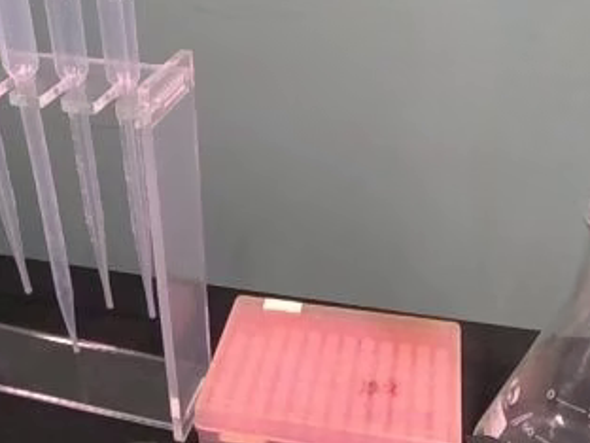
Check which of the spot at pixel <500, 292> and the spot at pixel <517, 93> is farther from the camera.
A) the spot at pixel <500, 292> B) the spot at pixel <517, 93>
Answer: A
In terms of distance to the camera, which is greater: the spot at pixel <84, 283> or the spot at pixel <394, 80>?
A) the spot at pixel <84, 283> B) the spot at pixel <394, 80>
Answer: B
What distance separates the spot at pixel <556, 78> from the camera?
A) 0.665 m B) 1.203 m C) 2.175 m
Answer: A
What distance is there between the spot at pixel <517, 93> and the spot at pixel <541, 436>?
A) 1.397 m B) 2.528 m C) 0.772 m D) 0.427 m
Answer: D
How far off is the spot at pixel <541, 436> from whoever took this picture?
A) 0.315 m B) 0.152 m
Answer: A
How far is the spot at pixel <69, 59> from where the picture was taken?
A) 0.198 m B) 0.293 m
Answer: B
